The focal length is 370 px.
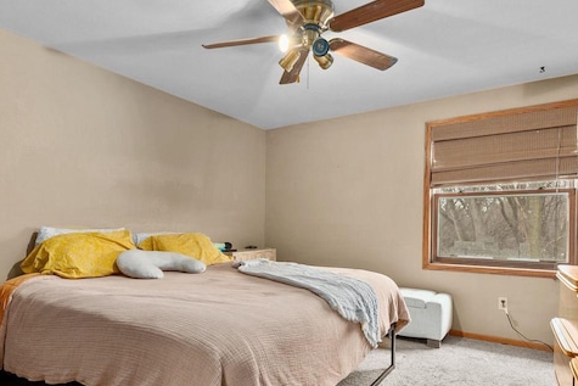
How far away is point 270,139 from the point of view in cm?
539

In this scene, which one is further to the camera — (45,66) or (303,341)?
(45,66)

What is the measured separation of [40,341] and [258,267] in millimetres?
1532

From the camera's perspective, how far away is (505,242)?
3978 millimetres

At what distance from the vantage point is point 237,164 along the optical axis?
4.87 metres

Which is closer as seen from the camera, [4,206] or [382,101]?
[4,206]

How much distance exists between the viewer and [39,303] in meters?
1.84

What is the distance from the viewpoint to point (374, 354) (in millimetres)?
3190

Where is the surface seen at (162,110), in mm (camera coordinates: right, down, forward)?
(-1340, -864, 3849)

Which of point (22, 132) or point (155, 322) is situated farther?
point (22, 132)

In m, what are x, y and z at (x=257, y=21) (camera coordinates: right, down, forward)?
(-0.23, -1.15, 2.59)

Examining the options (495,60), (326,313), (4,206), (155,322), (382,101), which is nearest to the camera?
(155,322)

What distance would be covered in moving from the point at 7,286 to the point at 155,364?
148 centimetres

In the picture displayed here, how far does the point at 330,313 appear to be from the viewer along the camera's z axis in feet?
6.25

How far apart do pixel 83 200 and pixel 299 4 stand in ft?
7.59

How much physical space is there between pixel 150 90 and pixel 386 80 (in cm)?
231

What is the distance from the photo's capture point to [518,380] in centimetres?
282

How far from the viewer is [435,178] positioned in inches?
166

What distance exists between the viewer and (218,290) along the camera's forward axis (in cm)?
208

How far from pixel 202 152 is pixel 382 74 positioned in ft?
6.89

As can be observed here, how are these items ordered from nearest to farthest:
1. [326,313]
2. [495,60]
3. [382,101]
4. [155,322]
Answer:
[155,322] < [326,313] < [495,60] < [382,101]

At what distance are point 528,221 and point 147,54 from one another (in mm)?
3856

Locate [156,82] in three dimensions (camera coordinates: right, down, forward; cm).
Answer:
(-132, -108, 362)
